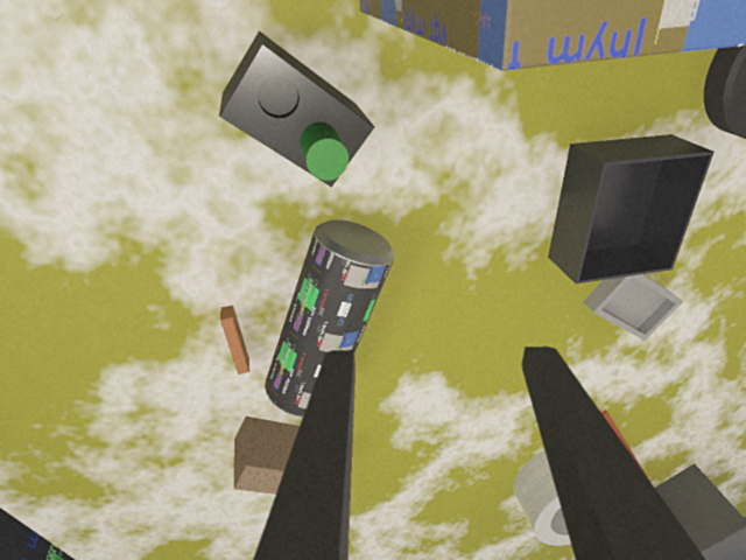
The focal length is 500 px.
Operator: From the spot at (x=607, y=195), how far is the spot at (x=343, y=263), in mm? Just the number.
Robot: 210
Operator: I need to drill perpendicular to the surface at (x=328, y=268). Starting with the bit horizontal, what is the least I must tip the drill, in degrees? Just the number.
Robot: 49
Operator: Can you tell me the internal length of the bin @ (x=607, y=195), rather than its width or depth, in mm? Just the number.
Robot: 85
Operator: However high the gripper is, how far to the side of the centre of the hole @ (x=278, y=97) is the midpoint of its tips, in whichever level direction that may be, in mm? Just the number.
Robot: 22
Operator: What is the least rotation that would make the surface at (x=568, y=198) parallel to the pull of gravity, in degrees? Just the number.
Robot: 0
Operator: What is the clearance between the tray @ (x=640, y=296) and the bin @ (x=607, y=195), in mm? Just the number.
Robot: 11
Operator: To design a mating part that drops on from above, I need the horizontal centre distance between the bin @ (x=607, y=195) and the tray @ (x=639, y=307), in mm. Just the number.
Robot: 106
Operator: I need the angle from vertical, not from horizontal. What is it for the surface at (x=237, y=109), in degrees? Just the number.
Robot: 90
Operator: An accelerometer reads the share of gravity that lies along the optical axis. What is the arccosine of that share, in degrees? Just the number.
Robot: 34
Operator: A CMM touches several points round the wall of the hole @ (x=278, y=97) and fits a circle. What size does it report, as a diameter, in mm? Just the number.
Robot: 19
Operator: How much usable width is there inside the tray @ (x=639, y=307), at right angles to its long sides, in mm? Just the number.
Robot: 36
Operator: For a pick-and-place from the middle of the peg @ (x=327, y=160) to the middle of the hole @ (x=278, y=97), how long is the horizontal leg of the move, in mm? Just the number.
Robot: 28
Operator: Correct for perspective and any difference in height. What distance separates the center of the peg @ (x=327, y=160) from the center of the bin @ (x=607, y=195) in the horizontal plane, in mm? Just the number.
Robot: 227
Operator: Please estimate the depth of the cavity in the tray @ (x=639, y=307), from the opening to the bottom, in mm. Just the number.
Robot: 10
